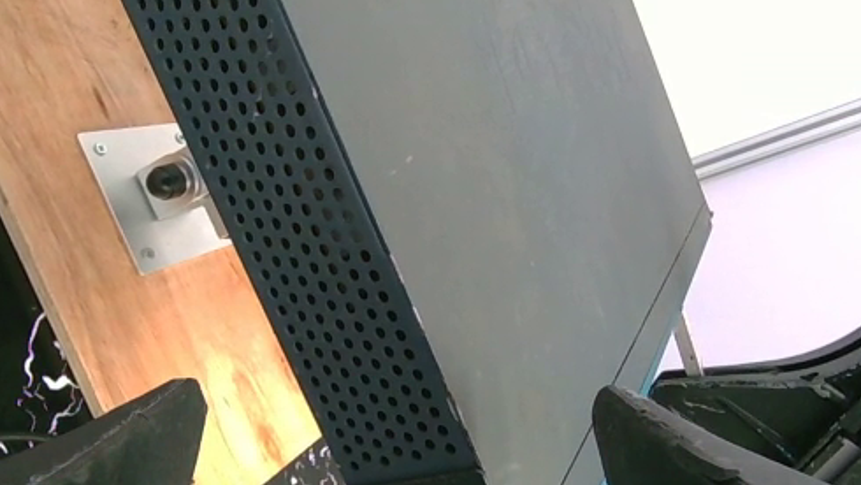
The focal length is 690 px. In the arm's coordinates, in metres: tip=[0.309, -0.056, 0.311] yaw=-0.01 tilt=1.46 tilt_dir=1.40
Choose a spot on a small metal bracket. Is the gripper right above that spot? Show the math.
Small metal bracket: at (167, 222)
Spot straight below the gripper: (397, 400)
Offset right in the picture: about 0.109 m (measured parallel to the ground, though from here the point appears left of the landing spot)
Offset up in the picture: about 0.234 m
Picture right, in the arm's axes = (cos(yaw), sin(yaw)) = (cos(-0.01), sin(-0.01)) = (1.000, -0.010)
Picture up, in the arm's axes = (-sin(yaw), cos(yaw)) = (0.010, 1.000)
Move = offset right * picture right + offset up * picture up = 0.109 * (1.000, -0.010) + 0.234 * (0.010, 1.000) = (0.111, 0.233) m
New position = tip + move = (0.309, -0.056) + (0.111, 0.233) = (0.420, 0.177) m
Length of the move = sqrt(0.111^2 + 0.233^2) = 0.258 m
Lined up (within 0.02 m)? 0.258 >= 0.02, so no
